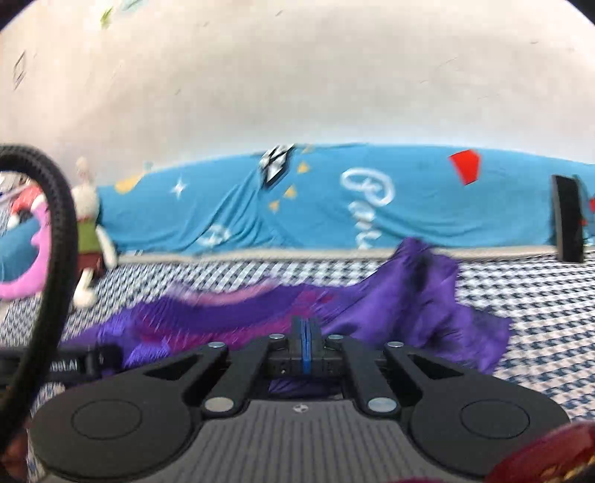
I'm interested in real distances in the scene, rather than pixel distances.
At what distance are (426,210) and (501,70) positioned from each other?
0.36m

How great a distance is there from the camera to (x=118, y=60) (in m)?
0.48

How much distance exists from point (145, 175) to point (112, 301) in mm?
305

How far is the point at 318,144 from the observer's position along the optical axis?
20.32 inches

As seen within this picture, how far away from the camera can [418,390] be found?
62 millimetres

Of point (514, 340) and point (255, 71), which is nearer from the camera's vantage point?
point (514, 340)

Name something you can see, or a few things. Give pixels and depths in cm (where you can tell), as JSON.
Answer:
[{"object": "purple garment", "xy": [409, 297], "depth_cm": 24.0}, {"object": "black cable", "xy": [60, 230]}]

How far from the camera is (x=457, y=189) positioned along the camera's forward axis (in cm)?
40.0

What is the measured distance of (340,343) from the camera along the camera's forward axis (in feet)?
0.33

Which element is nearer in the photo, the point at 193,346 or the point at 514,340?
the point at 193,346

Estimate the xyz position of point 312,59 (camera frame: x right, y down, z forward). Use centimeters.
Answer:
(2.4, -38.4, 43.6)

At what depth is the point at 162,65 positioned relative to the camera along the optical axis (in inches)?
18.99

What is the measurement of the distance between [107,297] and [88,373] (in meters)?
0.42

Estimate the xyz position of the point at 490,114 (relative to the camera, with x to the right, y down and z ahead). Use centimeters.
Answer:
(37.8, -28.5, 39.8)

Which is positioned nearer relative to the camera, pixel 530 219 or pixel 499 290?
pixel 499 290

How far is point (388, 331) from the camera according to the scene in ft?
0.73

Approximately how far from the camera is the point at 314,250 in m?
0.47

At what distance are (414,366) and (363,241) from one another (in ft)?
1.30
